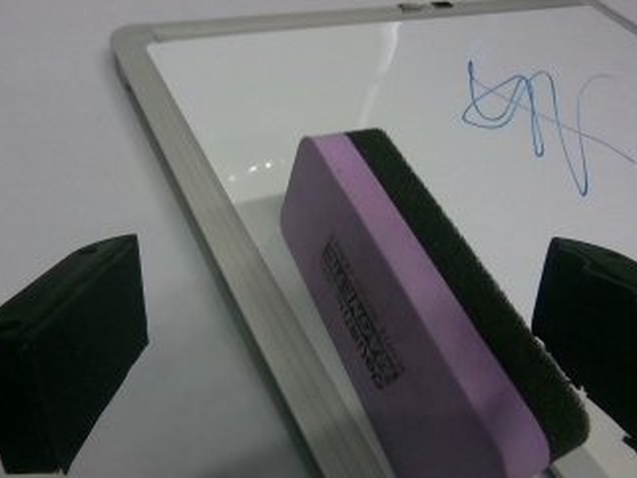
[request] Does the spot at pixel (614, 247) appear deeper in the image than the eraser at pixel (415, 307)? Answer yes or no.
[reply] Yes
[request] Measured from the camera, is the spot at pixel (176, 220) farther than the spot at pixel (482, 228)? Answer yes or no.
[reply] No
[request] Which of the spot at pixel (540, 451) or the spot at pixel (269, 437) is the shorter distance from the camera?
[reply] The spot at pixel (540, 451)
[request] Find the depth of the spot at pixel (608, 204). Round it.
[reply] About 24 centimetres
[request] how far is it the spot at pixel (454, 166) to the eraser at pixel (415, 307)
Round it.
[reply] About 14 centimetres
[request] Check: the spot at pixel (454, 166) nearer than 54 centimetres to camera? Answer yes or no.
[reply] Yes
